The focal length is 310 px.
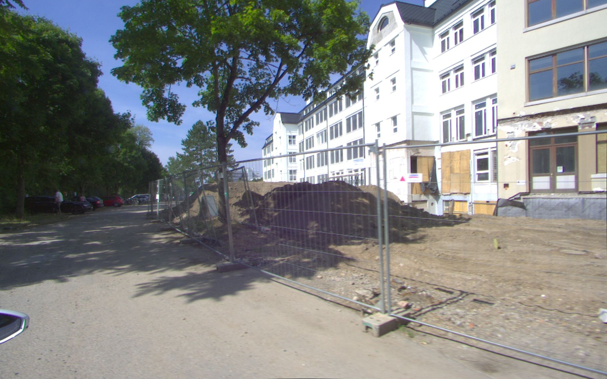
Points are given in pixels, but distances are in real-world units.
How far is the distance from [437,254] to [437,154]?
27.2 m

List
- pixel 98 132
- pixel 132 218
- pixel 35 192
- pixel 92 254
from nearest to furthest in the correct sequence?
pixel 92 254 → pixel 132 218 → pixel 98 132 → pixel 35 192

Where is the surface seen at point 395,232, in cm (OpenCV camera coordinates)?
(329, 129, 1114)

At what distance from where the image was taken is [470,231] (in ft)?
35.9

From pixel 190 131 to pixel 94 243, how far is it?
2605 inches

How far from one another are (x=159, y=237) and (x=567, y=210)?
20440 mm

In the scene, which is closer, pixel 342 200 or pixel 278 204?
pixel 342 200

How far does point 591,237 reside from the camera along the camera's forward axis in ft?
29.7

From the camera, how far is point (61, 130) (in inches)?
662

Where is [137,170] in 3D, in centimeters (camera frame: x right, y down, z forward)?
(-2862, -414, 5354)

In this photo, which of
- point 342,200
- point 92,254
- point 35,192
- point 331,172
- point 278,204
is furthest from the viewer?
point 331,172

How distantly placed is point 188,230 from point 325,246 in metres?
4.80

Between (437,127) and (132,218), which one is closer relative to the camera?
(132,218)

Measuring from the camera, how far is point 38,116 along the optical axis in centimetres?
1436

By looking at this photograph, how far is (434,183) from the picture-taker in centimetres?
3125

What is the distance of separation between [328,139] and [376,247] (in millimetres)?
50184

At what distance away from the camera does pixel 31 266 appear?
21.0 ft

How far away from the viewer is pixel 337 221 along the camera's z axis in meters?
11.4

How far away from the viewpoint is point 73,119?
17946 mm

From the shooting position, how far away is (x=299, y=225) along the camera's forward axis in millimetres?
11564

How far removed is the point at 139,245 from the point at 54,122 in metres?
11.5

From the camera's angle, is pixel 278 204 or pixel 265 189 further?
pixel 265 189

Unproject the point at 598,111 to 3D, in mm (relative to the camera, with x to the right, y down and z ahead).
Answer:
(15457, -4263, 16296)
